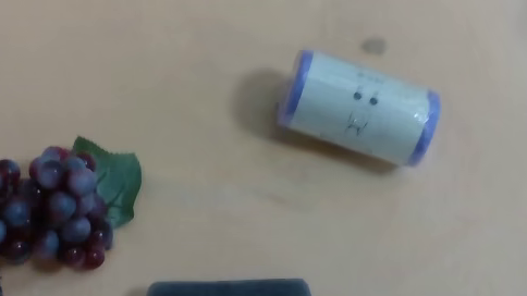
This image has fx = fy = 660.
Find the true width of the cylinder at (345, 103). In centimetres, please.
I'd estimate 6.3 cm.

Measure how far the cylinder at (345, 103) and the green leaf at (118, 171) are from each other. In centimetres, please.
Best guess: 17.4 cm.

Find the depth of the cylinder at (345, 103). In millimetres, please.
The cylinder at (345, 103) sits about 494 mm away.

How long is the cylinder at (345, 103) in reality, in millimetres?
around 112 mm

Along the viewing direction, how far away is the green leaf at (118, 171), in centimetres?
That's 47.7 cm.

